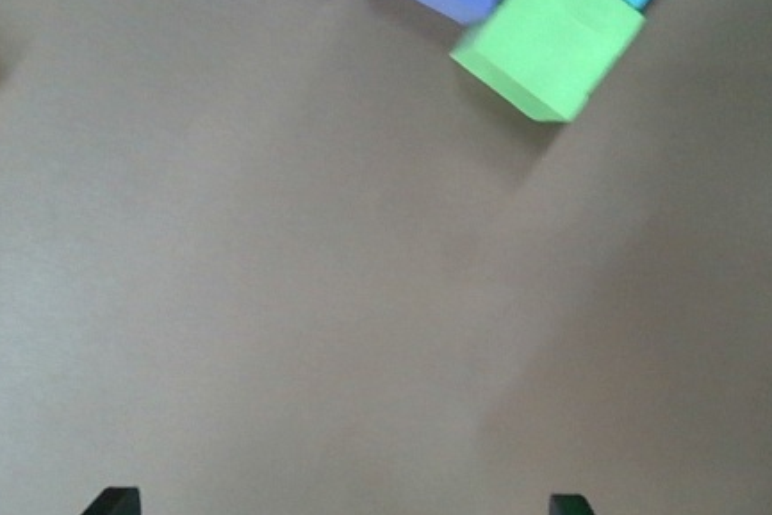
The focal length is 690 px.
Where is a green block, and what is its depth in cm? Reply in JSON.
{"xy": [558, 29], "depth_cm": 32.3}
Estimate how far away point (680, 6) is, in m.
0.381
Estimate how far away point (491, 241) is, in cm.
40.9
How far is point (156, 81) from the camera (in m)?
0.375
